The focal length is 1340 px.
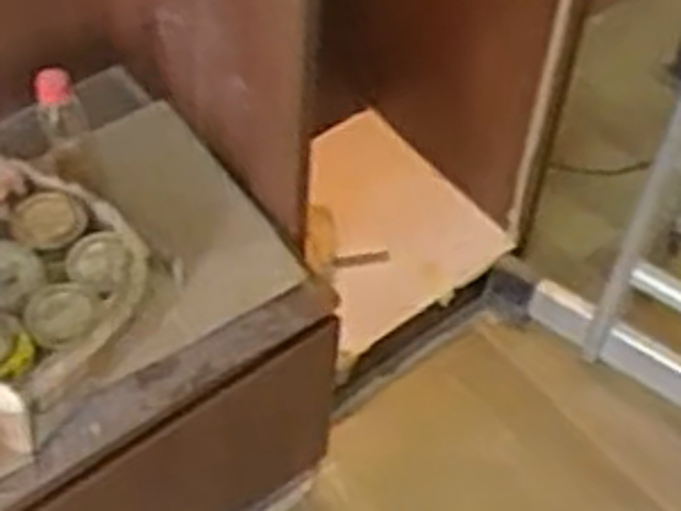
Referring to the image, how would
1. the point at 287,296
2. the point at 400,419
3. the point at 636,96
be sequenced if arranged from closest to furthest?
the point at 287,296, the point at 400,419, the point at 636,96

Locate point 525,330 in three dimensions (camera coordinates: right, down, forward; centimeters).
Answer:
(25.9, 10.5, 186.8)

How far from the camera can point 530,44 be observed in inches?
69.38

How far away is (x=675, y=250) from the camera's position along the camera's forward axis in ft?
6.649

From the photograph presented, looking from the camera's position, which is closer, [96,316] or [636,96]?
[96,316]

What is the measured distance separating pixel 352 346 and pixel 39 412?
64.8cm

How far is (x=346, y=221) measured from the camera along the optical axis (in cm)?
196.2

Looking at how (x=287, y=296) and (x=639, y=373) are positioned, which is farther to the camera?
(x=639, y=373)

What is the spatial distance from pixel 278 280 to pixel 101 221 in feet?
0.662

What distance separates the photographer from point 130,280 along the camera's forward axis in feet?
4.302

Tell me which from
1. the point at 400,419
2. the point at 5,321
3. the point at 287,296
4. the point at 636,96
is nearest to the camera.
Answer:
the point at 5,321

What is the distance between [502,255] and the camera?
191.1 centimetres

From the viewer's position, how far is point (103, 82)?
1562mm

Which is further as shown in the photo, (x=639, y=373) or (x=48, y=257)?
(x=639, y=373)

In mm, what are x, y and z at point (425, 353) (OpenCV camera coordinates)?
(118, 135, 1845)

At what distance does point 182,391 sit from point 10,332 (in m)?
0.183

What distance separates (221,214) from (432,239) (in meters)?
0.518

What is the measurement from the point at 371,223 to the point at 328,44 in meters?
0.266

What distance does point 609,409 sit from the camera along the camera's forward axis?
5.978 ft

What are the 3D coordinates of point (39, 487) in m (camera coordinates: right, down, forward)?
(-0.287, 0.221, 1.289)

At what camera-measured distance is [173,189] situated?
1474 mm

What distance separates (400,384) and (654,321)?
360mm

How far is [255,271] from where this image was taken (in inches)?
56.68
